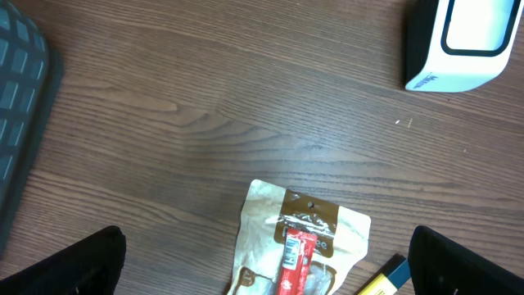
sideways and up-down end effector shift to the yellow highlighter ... right: 5.8 inches, down: 8.2 inches
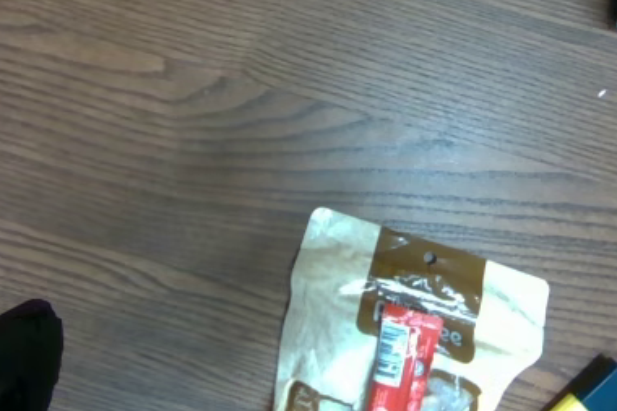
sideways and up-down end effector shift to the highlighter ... right: 5.9 inches, down: 8.1 inches
